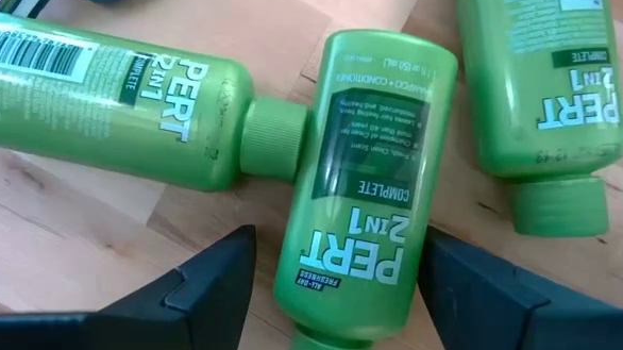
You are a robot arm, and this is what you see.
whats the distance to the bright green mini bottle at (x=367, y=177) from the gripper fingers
0.030 metres
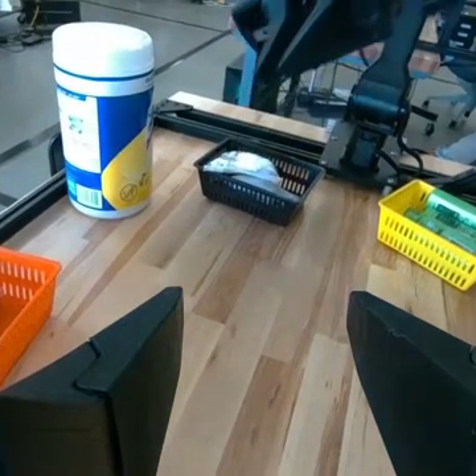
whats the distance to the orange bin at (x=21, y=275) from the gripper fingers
0.371 metres
